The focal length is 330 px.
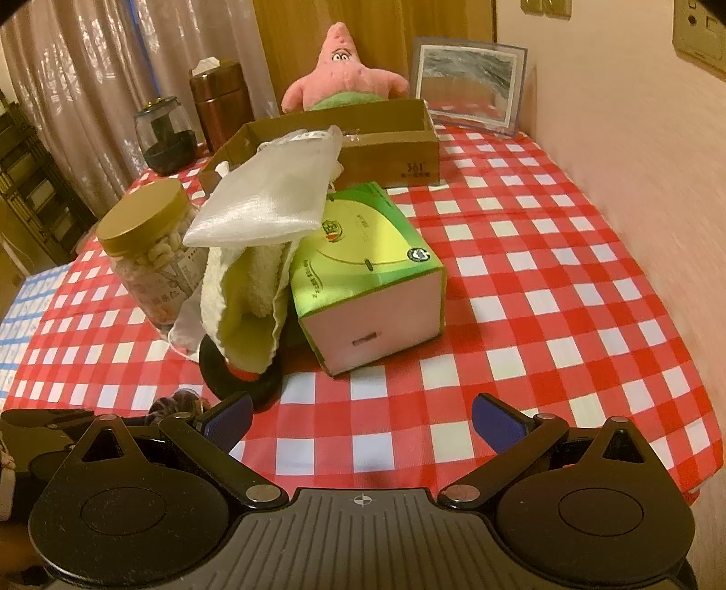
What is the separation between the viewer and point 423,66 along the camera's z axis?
19.90 inches

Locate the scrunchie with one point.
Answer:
(177,402)

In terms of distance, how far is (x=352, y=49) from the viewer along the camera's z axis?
51.9 centimetres

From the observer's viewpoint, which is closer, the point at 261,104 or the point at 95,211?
the point at 261,104

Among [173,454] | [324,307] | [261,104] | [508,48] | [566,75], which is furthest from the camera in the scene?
[261,104]

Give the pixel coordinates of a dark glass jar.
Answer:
[166, 136]

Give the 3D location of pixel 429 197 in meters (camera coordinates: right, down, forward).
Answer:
(0.082, -0.145, 0.400)

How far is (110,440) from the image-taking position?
2.67 inches

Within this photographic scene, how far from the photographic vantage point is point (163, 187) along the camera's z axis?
25.3 centimetres

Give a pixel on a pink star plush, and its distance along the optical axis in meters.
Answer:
[340, 77], 0.488 meters

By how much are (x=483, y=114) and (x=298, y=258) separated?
0.488 meters

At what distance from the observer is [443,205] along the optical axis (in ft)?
1.265

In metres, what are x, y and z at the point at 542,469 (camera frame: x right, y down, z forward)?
(0.044, 0.038, 0.068)

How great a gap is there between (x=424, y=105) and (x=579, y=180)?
284 mm

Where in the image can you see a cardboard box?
(390,141)

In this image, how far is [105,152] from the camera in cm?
136.0

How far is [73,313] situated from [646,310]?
2.336 ft

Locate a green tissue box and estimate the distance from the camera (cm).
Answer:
(368, 272), 20.5 cm

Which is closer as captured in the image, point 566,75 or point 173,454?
point 173,454

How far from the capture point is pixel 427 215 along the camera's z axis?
37.6 centimetres

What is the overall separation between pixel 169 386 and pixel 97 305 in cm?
22.4

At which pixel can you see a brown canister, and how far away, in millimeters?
[223, 105], 511 millimeters

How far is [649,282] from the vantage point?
0.273 m
